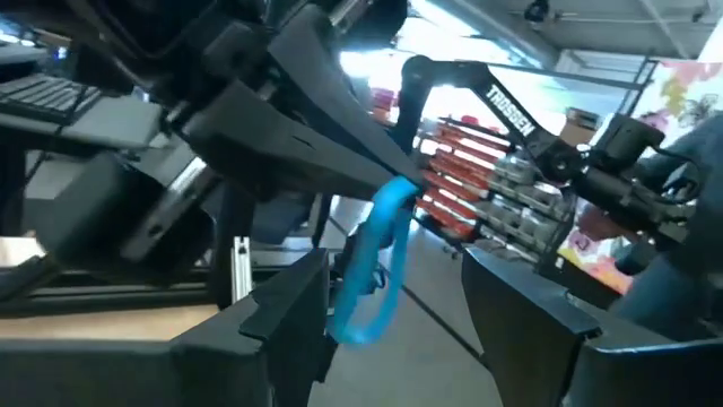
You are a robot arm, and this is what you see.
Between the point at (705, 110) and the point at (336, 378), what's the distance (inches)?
Roughly 76.0 inches in a straight line.

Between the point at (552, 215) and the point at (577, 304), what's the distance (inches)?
Roughly 125.0 inches in a straight line.

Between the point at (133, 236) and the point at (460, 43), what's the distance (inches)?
Roughly 197.4 inches in a straight line.

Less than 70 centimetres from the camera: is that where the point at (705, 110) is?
Nope

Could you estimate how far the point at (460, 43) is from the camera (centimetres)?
It's 453.5 centimetres away.

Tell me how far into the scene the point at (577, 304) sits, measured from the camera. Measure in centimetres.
Estimated at 7.0 centimetres.

